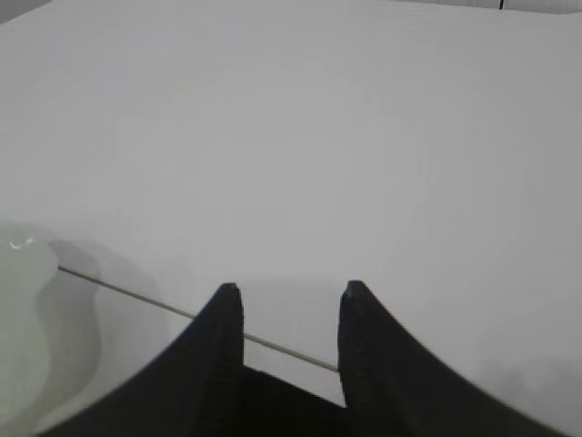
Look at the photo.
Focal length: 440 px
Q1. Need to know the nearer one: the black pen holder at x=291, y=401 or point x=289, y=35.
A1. the black pen holder at x=291, y=401

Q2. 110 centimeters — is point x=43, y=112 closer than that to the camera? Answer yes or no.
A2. yes

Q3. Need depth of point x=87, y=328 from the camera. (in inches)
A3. 10.7 inches

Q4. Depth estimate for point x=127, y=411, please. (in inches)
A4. 2.5 inches

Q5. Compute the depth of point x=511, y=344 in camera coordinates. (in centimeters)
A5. 24.6 centimeters

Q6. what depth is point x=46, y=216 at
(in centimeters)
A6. 35.2 centimeters

